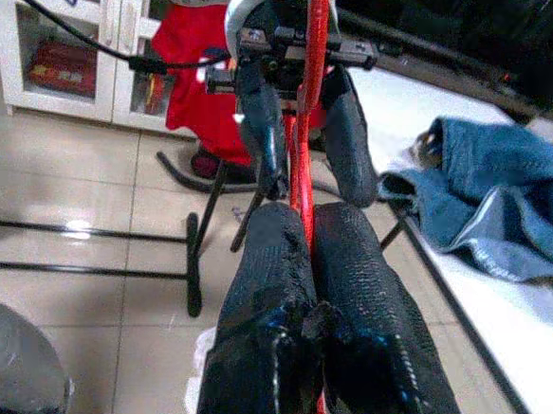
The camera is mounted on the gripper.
viewer distance to point x=71, y=264 (metres): 1.04
camera proximity point x=484, y=214 vs point x=125, y=406: point x=484, y=214
depth of point x=206, y=242 (metres): 1.23
camera-to-point x=135, y=184 distance (metres): 1.34
less depth (point x=478, y=254 vs point x=373, y=249): point x=373, y=249
point-to-point distance point x=125, y=406–point x=484, y=214 (metres): 0.82
measured distance point x=478, y=254 to point x=135, y=184 (metres): 1.17
